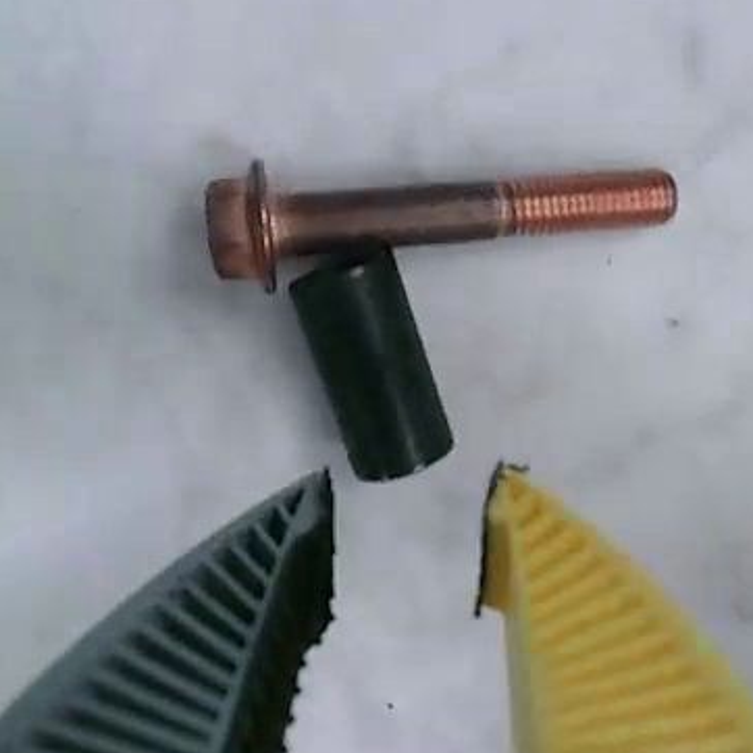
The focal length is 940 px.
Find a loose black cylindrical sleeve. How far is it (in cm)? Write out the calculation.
Position in the image: (373, 365)
Edges: (333, 251), (410, 473)
Apparent size = √((410 - 333)² + (473 - 251)²) = 235 px
Real size ≈ 3.8 cm
Depth = focal length × real size / apparent size = 940 × 3.8 / 235 = 15.2 cm
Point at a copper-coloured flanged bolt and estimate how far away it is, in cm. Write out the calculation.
Position in the image: (439, 213)
Edges: (206, 224), (597, 230)
Apparent size = √((597 - 206)² + (230 - 224)²) = 391 px
Real size ≈ 6.3 cm
Depth = focal length × real size / apparent size = 940 × 6.3 / 391 = 15.1 cm
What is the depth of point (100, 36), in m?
0.15
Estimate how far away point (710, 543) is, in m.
0.17
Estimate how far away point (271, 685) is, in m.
0.10
